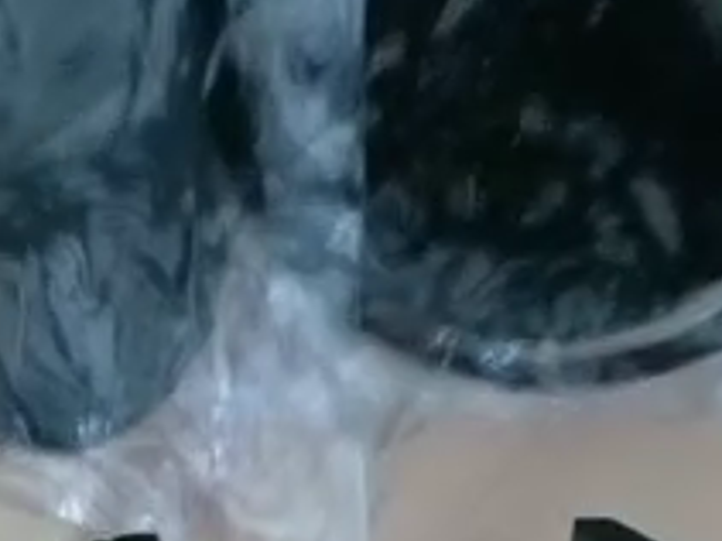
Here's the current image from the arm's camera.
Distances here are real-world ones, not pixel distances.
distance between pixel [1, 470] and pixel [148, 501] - 27 millimetres.
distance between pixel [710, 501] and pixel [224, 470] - 71 millimetres.
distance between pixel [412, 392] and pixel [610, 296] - 30 millimetres.
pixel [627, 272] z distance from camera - 139 millimetres.
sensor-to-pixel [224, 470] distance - 167 millimetres.
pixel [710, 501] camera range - 160 millimetres.
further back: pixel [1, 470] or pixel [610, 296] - Pixel [1, 470].
